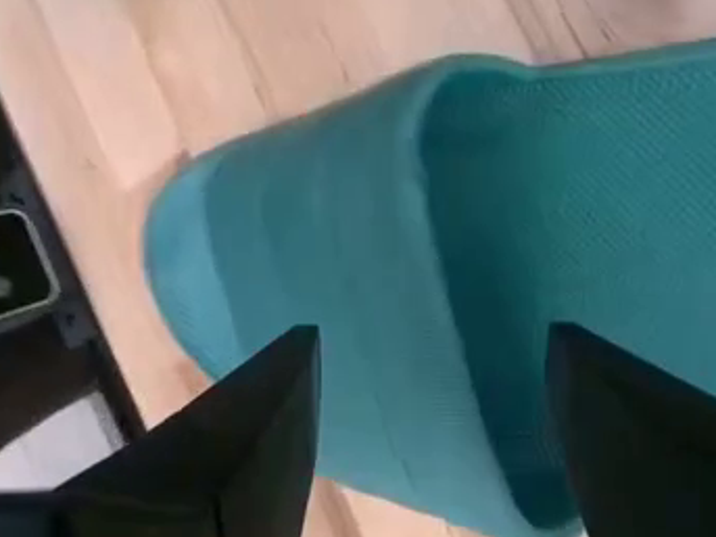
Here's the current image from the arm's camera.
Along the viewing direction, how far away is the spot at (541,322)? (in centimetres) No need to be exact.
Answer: 18 cm
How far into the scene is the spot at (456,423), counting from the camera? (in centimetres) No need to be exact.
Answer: 14 cm
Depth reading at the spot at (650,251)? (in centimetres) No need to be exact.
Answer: 16 cm
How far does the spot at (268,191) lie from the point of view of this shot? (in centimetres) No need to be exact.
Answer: 17 cm
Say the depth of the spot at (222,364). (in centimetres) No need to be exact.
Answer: 21 cm
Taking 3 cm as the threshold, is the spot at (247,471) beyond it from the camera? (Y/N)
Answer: Y
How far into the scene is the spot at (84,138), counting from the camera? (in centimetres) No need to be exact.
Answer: 27 cm
